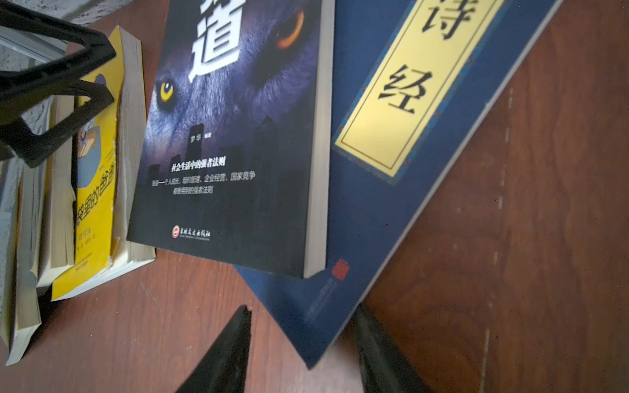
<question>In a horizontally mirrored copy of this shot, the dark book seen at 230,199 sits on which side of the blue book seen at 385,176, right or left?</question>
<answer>right</answer>
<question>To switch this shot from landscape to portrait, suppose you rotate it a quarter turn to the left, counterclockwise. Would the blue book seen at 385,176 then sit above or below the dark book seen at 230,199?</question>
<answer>above</answer>
